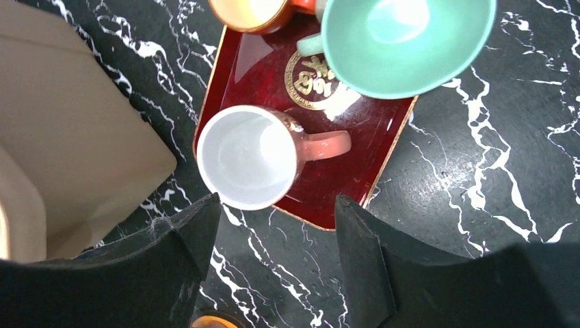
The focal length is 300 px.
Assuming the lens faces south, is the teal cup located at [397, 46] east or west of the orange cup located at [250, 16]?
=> west
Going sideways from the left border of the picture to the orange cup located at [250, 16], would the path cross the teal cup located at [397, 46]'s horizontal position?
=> no
